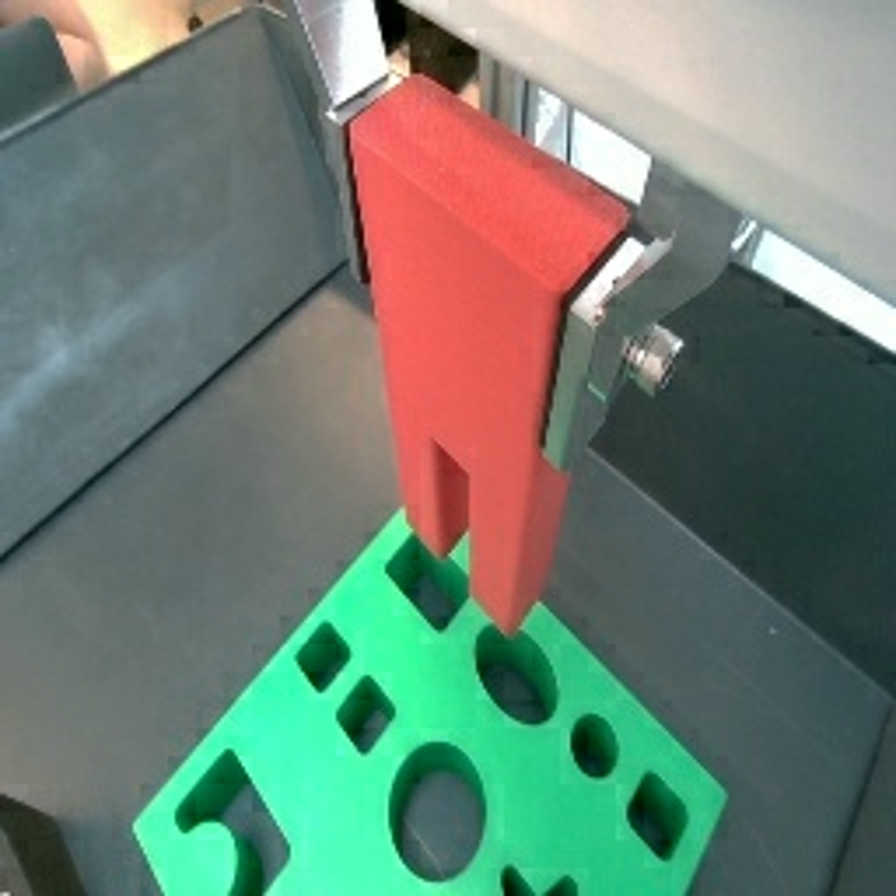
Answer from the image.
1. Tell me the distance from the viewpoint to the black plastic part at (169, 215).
Around 497 mm.
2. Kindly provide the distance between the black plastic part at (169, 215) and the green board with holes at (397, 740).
Around 407 mm.
